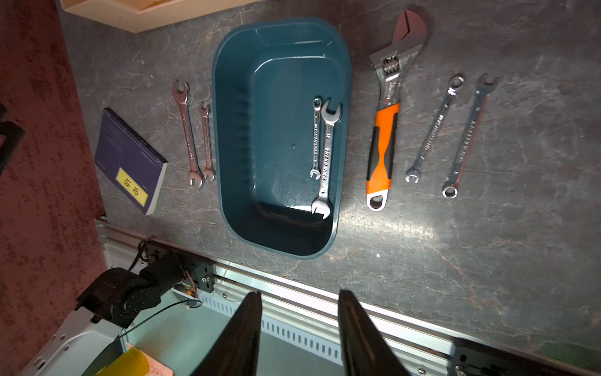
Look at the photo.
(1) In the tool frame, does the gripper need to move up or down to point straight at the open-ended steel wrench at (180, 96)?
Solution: To aim directly at the open-ended steel wrench at (180, 96), the end effector must shift, in its own frame, up.
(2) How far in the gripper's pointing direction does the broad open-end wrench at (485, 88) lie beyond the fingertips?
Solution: That'd be 16.6cm.
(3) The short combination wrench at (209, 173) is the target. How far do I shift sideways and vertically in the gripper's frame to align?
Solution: To center the short combination wrench at (209, 173) on the tool axis, the gripper moves 15.9cm to the left and 6.4cm down.
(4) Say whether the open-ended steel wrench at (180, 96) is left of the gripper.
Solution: Yes
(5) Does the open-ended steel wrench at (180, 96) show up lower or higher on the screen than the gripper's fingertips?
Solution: The open-ended steel wrench at (180, 96) is higher in the picture.
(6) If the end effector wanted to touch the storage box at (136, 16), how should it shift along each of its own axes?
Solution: Measured from the fingertips in the gripper's own frame, the storage box at (136, 16) lies 23.6cm to the left, 15.5cm up and 31.0cm forward.
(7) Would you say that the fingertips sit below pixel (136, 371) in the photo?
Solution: No.
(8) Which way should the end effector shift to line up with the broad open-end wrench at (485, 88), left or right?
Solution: It's right for the broad open-end wrench at (485, 88).
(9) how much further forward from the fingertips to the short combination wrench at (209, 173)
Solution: Still 28.4cm.
